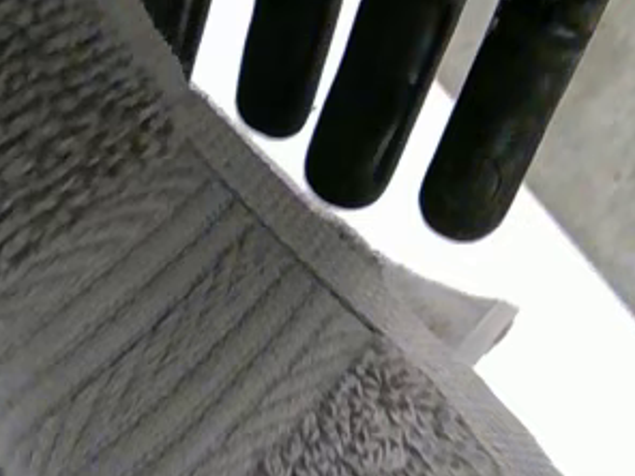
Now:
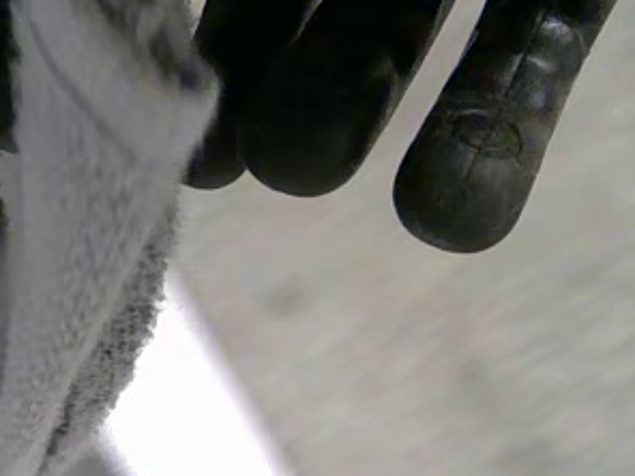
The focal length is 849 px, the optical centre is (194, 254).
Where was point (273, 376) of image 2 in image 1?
out of view
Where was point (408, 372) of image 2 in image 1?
out of view
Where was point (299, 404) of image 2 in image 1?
out of view
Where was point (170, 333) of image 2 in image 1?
[610, 321]
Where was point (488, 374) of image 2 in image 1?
out of view
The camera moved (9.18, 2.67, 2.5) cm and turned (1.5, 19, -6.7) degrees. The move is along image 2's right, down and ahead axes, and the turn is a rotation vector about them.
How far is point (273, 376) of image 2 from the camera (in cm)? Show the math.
Match in image 1: out of view, so can't triangulate
Estimated depth ≈ 64.1 cm
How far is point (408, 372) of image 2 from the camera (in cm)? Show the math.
Match in image 1: out of view, so can't triangulate
Estimated depth ≈ 60.6 cm
